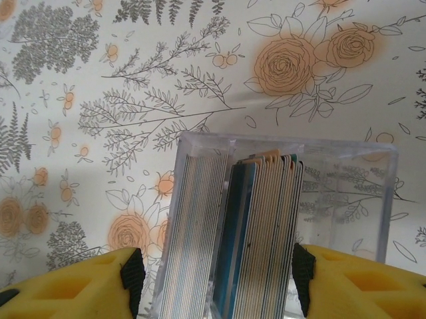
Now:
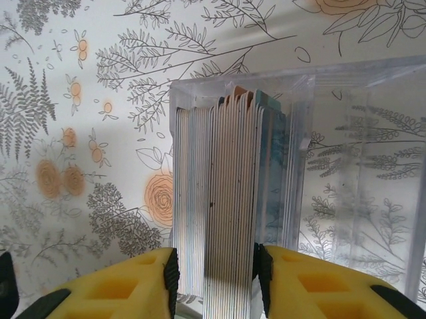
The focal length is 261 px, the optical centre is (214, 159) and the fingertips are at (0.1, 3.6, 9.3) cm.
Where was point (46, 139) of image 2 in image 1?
[16, 176]
